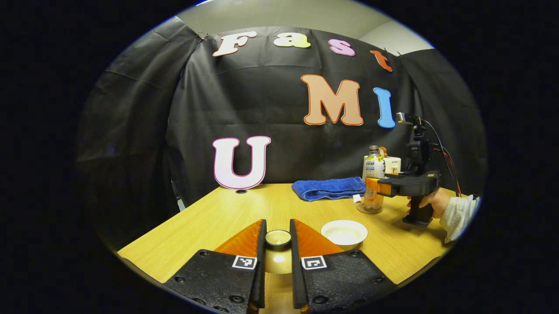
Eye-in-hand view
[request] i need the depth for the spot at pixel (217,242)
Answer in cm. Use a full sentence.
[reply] The spot at pixel (217,242) has a depth from the camera of 22.1 centimetres.
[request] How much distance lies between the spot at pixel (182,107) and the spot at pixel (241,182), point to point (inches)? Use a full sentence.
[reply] Going straight from the spot at pixel (182,107) to the spot at pixel (241,182) covers 22.9 inches.
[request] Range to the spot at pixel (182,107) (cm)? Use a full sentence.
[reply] Looking through the camera, the spot at pixel (182,107) is about 59.2 centimetres away.
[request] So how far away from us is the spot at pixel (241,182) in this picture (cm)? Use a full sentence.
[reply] The estimated depth of the spot at pixel (241,182) from the camera is 65.3 centimetres.
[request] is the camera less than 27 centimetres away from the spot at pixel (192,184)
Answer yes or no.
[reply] no
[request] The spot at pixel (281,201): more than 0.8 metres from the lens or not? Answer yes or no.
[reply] no
